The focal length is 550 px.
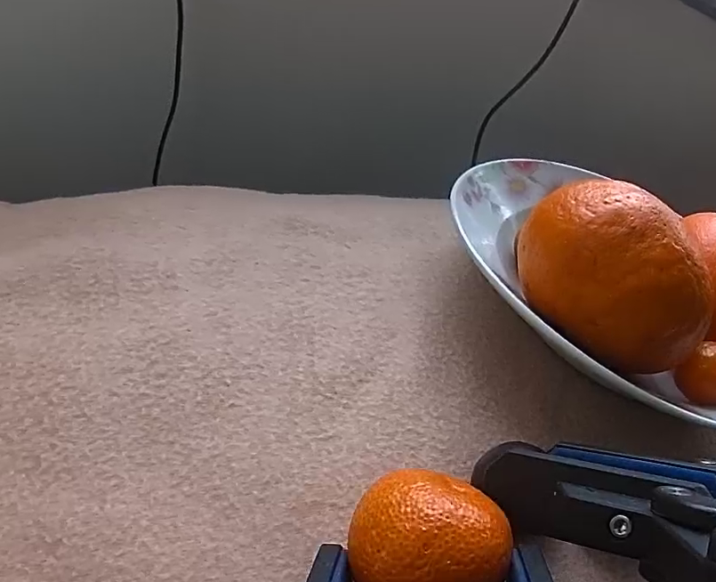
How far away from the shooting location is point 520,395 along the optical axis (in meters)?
0.178

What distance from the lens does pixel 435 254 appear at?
0.235 m

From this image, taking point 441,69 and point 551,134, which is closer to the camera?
point 441,69

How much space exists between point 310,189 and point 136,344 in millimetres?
273

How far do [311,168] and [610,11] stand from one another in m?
0.273

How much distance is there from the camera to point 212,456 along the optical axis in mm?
139

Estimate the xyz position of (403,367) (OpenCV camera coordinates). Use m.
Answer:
(0.015, 0.025, 0.177)

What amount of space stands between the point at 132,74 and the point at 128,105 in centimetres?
2.2

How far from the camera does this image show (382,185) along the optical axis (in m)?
0.433

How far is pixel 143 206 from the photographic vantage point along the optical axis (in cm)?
23.0

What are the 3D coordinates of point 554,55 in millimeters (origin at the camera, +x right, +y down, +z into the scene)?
(147, -197, 392)

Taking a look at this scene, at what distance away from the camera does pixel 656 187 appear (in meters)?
0.504

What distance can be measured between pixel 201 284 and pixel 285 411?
0.210 ft

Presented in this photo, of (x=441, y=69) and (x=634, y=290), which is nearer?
(x=634, y=290)

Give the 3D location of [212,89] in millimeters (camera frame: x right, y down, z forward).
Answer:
(-101, -141, 350)

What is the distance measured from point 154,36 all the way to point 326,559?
33.6 centimetres

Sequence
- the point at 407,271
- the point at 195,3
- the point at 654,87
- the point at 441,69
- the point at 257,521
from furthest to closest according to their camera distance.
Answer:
the point at 654,87, the point at 441,69, the point at 195,3, the point at 407,271, the point at 257,521

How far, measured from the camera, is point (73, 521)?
0.116 metres

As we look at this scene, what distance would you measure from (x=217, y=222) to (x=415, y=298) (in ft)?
0.292

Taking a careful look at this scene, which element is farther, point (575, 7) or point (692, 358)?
point (575, 7)

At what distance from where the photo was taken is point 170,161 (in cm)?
37.2

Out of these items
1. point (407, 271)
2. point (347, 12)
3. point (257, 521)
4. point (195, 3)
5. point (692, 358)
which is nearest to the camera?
point (257, 521)

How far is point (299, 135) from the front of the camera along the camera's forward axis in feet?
1.280
